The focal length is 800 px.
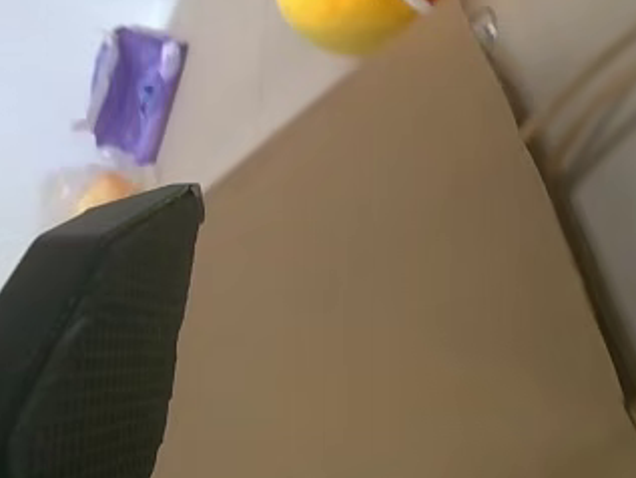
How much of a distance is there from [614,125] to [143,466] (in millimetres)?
125

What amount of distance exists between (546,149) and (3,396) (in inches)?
6.00

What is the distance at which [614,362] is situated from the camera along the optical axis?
0.151 metres

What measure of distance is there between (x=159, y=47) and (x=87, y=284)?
668 millimetres

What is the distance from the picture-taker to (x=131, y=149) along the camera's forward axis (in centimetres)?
70.6

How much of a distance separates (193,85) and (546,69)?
473mm

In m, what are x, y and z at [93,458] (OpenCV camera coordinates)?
(-0.019, 0.019, 0.072)

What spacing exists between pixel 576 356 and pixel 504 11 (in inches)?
4.80

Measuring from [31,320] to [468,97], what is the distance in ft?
0.499

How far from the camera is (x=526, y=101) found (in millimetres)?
203

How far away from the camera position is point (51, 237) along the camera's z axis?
7.8 centimetres

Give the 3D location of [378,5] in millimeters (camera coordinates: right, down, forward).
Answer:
(19, -74, 245)

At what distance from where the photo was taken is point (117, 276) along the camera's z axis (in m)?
0.076

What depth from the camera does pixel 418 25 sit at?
23.2cm

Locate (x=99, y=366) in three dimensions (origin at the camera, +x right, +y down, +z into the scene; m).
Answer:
(-0.019, 0.011, 0.073)

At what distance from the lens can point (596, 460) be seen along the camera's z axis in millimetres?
132

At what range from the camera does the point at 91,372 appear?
0.233 feet

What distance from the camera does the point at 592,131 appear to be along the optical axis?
173mm
